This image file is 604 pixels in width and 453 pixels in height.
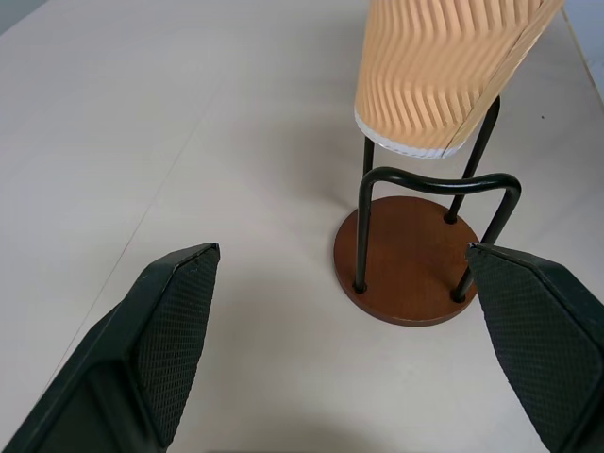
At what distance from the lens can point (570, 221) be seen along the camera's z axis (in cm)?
28.1

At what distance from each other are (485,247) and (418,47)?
0.09 m

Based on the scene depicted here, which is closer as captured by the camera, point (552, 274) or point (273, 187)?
point (552, 274)

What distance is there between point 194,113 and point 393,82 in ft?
0.97

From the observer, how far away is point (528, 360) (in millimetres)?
76

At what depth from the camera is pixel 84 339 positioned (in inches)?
2.42

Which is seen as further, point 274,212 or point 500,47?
point 274,212

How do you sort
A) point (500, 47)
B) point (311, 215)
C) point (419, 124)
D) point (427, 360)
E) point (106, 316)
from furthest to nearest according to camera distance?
point (311, 215) → point (427, 360) → point (419, 124) → point (500, 47) → point (106, 316)

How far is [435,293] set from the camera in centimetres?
25.0

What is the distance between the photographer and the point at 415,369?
232mm

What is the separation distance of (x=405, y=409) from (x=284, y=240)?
14.5 cm

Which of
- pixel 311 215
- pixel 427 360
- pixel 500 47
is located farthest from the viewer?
pixel 311 215

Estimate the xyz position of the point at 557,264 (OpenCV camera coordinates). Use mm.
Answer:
(53, 8, 77)

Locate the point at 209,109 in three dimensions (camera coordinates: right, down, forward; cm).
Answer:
(-10.2, -13.0, 40.6)

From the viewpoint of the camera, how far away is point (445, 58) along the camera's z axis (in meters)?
0.14

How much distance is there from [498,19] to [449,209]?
169 mm

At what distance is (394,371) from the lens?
0.23 metres

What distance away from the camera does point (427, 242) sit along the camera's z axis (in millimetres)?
275

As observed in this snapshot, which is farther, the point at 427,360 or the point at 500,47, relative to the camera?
the point at 427,360

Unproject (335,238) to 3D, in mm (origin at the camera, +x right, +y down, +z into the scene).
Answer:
(25, 8, 286)

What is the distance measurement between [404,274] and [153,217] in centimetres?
21.6

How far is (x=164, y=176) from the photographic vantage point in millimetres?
354

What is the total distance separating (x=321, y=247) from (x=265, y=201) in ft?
0.22
